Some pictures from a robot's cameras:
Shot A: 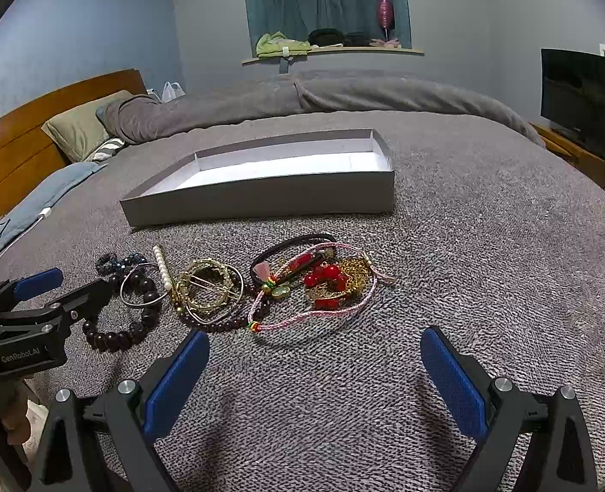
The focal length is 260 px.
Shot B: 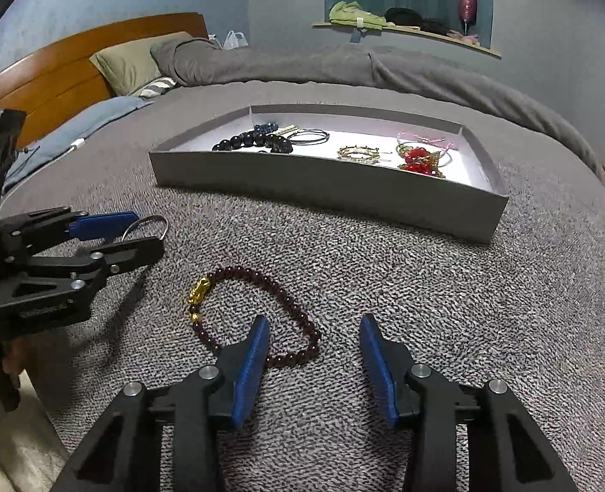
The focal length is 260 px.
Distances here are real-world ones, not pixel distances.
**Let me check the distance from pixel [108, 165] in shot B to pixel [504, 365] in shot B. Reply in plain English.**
Straight-line distance, pixel [108, 165] in shot B to pixel [504, 365] in shot B: 50.1 cm.

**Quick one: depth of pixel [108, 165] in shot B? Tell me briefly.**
The depth of pixel [108, 165] in shot B is 31.8 cm.

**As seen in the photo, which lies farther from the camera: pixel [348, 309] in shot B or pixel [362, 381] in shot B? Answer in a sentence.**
Between pixel [348, 309] in shot B and pixel [362, 381] in shot B, the more distant from the lens is pixel [348, 309] in shot B.

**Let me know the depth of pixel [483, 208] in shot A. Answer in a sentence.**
The camera is separated from pixel [483, 208] in shot A by 19.8 cm.

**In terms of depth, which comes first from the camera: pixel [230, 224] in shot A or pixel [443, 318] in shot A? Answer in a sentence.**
Between pixel [443, 318] in shot A and pixel [230, 224] in shot A, the nearer to the camera turns out to be pixel [443, 318] in shot A.

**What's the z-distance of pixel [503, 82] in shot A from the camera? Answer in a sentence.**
Pixel [503, 82] in shot A has a depth from the camera of 140.4 cm.

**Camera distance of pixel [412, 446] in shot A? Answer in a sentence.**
Pixel [412, 446] in shot A is at a depth of 9.0 cm.

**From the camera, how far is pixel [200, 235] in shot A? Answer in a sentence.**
Seen from the camera, pixel [200, 235] in shot A lies at a depth of 22.1 cm.

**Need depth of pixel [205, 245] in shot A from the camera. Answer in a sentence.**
The camera sees pixel [205, 245] in shot A at a depth of 21.1 cm.

